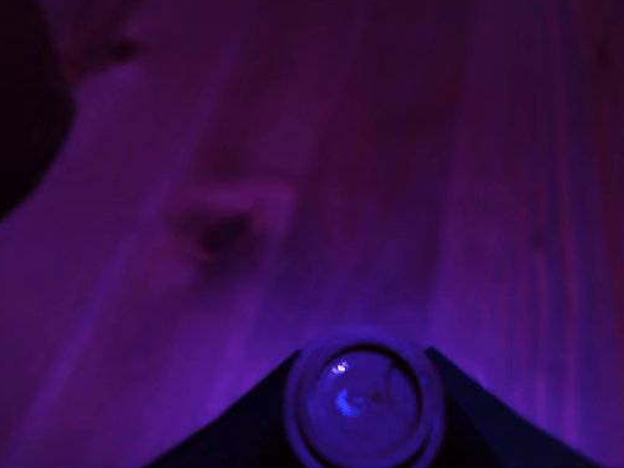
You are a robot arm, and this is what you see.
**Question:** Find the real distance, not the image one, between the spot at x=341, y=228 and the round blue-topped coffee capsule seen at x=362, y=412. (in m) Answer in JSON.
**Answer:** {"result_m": 0.082}

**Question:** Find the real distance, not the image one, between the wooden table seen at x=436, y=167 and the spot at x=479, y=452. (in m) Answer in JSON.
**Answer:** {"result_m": 0.116}

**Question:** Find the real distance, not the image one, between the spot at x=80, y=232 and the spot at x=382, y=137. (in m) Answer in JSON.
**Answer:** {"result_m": 0.101}

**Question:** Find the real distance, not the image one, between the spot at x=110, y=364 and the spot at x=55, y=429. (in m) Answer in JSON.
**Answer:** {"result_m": 0.019}

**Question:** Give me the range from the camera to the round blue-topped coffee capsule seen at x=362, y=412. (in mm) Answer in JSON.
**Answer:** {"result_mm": 93}

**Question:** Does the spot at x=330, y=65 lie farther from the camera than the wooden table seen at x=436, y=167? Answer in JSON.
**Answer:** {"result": true}

